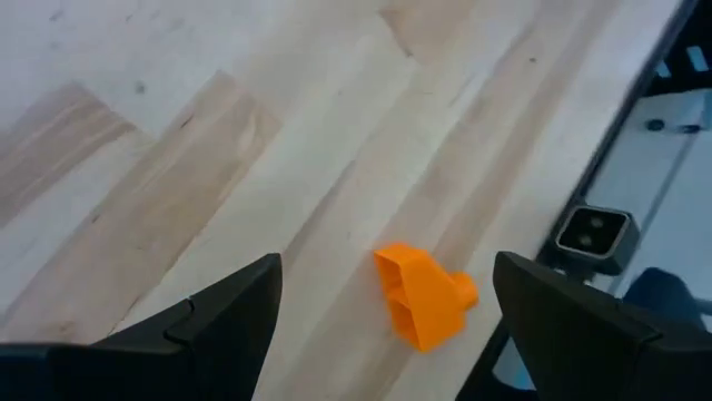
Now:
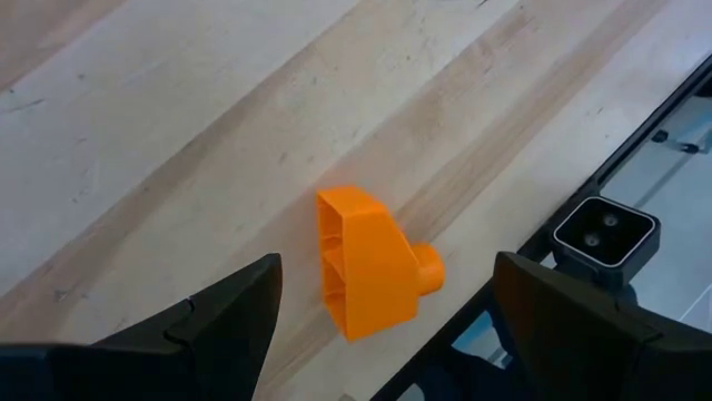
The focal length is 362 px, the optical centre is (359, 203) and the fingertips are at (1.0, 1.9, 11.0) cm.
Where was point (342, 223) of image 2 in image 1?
[399, 269]
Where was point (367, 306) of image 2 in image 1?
[430, 324]
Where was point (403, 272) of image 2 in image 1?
[447, 296]
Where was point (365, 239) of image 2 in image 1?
[417, 277]
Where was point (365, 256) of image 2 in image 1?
[420, 290]
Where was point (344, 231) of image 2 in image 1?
[402, 274]
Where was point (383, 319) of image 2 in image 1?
[443, 331]
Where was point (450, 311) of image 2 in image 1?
[493, 322]
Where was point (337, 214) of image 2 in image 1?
[394, 263]
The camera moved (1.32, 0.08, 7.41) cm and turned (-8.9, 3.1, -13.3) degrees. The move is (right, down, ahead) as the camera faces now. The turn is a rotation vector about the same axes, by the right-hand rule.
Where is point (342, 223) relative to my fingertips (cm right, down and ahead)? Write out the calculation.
Match in image 1: (399, 269)
Lens distortion: small
Without the rotation = (399, 269) rotated by (8.9, -3.1, 13.3) degrees = (369, 217)
Parallax in x = 369 − 342 = 27 px
Pixels from centre = 369 − 359 = 10 px
Depth = (focal length × move right − pixels from centre × move ahead) / parallax = (362 × 1.32 − 10 × 7.41) / 27 = (477.84 − 74.1) / 27 = 403.74 / 27 = 15.0 cm
Right of the camera = (x − centre x) × depth / focal length = (342 − 359) × 15.0 / 362 = -0.7 cm
Down from the camera = (y − centre y) × depth / focal length = (223 − 203) × 15.0 / 362 = 0.8 cm
Offset = (right, down, depth) − fingertips = (-0.7, 0.8, 15.0) − (1.0, 1.9, 11.0) = (-1.7, -1.1, 4.0) cm
If I closed now, would that point be between the fingertips? no
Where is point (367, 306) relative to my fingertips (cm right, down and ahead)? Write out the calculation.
Match in image 1: (430, 324)
Lens distortion: small
Without the rotation = (430, 324) rotated by (8.9, -3.1, 13.3) degrees = (386, 274)
Parallax in y = 274 − 306 = -32 px
Pixels from centre = 274 − 203 = 71 px
Depth = (focal length × move down − pixels from centre × move ahead) / parallax = (362 × 0.08 − 71 × 7.41) / (-32) = (28.96 − 526.11) / (-32) = -497.15 / (-32) = 15.5 cm
Right of the camera = (x − centre x) × depth / focal length = (367 − 359) × 15.5 / 362 = 0.3 cm
Down from the camera = (y − centre y) × depth / focal length = (306 − 203) × 15.5 / 362 = 4.4 cm
Offset = (right, down, depth) − fingertips = (0.3, 4.4, 15.5) − (1.0, 1.9, 11.0) = (-0.7, 2.5, 4.5) cm
If I closed now, would that point be between the fingertips? no
